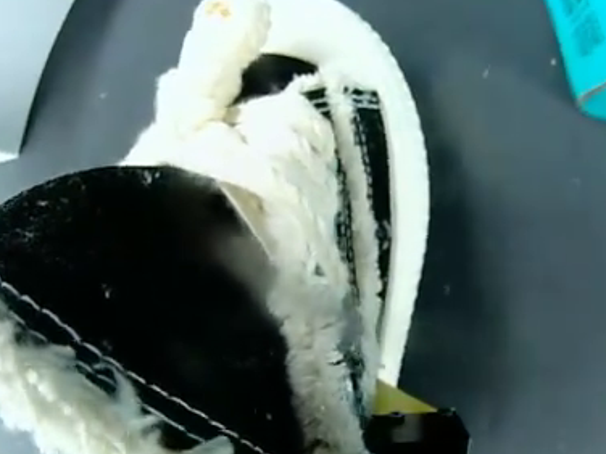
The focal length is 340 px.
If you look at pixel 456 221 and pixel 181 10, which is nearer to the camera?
pixel 456 221

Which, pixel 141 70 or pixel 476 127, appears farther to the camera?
pixel 141 70

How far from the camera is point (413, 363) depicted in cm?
13.9

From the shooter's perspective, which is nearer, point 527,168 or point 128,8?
point 527,168

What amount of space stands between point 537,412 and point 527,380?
0.071 ft

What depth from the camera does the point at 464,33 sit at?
5.74 inches

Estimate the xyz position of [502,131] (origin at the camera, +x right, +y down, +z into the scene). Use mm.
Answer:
(92, -48, 139)

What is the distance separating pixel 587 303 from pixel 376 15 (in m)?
0.187

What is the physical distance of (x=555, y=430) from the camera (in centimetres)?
11.9

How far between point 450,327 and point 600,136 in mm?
133

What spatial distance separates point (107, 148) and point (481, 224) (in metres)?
0.212

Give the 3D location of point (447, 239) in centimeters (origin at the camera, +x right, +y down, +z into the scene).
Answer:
(6.3, 0.5, 14.1)

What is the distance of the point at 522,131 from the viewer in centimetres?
13.6

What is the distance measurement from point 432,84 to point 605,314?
0.486ft

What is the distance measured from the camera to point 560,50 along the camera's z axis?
0.437ft

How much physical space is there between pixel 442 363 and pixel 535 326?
0.049 meters

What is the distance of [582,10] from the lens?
10.0 cm

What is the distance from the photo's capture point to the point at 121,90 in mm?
187

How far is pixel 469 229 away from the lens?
0.139 m

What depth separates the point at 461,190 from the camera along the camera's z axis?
0.462ft

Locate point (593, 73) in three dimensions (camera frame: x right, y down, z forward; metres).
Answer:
(0.131, -0.079, 0.105)
